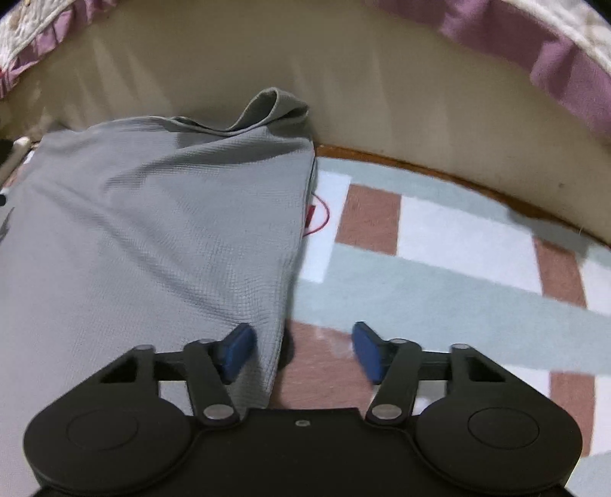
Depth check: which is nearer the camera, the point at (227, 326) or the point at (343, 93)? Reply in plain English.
In this photo, of the point at (227, 326) and the point at (343, 93), the one closer to the camera is the point at (227, 326).
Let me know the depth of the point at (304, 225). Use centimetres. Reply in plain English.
The point at (304, 225) is at a depth of 19 centimetres.
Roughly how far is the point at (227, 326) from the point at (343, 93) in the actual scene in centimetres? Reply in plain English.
A straight line from the point at (227, 326) to the point at (343, 93) would be 19 centimetres long.
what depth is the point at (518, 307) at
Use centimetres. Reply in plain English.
The point at (518, 307) is at a depth of 15 centimetres.
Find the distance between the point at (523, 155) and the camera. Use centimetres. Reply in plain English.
From the lens, the point at (523, 155) is about 17 centimetres away.
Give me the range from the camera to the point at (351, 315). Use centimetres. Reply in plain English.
The point at (351, 315) is at a depth of 16 centimetres.
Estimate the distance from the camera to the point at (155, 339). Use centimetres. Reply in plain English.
The point at (155, 339) appears at a camera distance of 15 centimetres.
